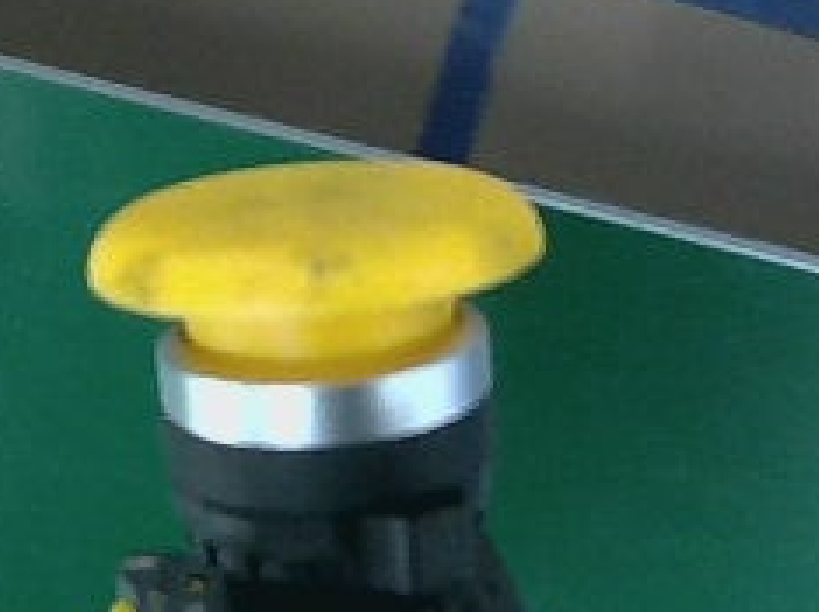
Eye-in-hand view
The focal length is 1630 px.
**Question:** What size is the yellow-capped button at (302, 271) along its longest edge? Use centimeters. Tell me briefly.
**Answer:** About 4.0cm, I think.

